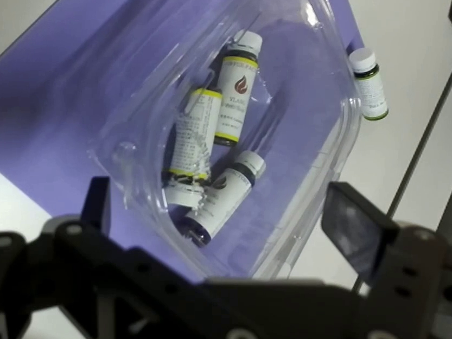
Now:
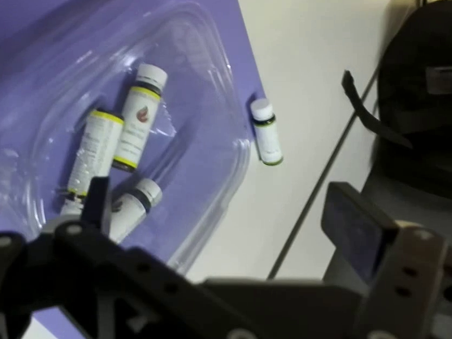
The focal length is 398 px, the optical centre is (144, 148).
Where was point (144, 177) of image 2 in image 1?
[243, 150]
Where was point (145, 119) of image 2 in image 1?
[243, 89]
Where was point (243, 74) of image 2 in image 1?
[339, 23]
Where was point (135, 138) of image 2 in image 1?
[235, 110]
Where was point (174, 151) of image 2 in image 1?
[271, 118]
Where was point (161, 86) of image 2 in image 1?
[257, 52]
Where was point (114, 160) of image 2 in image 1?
[216, 136]
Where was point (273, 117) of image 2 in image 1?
[375, 68]
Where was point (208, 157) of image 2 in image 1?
[307, 120]
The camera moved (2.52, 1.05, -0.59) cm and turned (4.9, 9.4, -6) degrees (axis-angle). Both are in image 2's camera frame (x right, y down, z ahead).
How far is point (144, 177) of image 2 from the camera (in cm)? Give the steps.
In image 1: (243, 150)
Lens distortion: small
Without the rotation = (243, 150) rotated by (-4.9, -9.4, 6) degrees = (174, 190)
Disparity in x = 174 - 144 = 30 px
Pixels from centre = 174 - 144 = 30 px
Depth = (focal length · move right - pixels from centre · move ahead) / disparity = (398 · 2.52 - 30 · (-0.59)) / 30 = (1002.96 - (-17.7)) / 30 = 1020.66 / 30 = 34.0 cm
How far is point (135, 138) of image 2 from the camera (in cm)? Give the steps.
In image 1: (235, 110)
Lens distortion: small
Without the rotation = (235, 110) rotated by (-4.9, -9.4, 6) degrees = (170, 151)
Disparity in x = 170 - 135 = 35 px
Pixels from centre = 170 - 144 = 26 px
Depth = (focal length · move right - pixels from centre · move ahead) / disparity = (398 · 2.52 - 26 · (-0.59)) / 35 = (1002.96 - (-15.34)) / 35 = 1018.3 / 35 = 29.1 cm
